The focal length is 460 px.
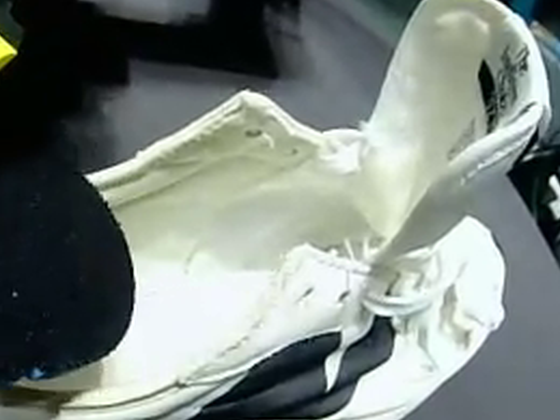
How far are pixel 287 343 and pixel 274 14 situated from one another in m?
0.43

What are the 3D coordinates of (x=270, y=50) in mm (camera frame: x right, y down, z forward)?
(-1, -146, 404)

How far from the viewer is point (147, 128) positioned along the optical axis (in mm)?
287

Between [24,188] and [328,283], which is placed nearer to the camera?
[24,188]

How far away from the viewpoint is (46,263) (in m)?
0.09

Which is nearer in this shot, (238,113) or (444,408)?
(238,113)

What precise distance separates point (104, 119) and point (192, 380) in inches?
8.80

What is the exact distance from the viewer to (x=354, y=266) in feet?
0.41

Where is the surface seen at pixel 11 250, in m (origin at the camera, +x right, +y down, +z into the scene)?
(-0.054, 0.007, 0.080)

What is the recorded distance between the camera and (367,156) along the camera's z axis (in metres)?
0.16

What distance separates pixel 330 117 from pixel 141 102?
0.15 meters

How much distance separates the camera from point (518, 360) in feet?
0.88

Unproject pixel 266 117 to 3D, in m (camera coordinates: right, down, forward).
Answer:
(-0.003, -0.027, 0.135)

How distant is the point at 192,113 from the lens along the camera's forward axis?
31.0 cm

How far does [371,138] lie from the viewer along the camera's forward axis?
15.8cm

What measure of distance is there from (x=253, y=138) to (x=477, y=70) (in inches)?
2.93

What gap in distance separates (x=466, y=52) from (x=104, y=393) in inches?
5.58

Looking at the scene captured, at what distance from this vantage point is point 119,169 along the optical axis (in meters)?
0.14

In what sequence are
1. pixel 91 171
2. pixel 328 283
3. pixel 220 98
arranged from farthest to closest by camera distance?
pixel 220 98 → pixel 91 171 → pixel 328 283

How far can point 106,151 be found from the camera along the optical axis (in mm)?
263

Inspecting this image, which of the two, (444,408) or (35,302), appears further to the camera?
(444,408)

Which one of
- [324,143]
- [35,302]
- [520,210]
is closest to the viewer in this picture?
[35,302]

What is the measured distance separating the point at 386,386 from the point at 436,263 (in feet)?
0.17
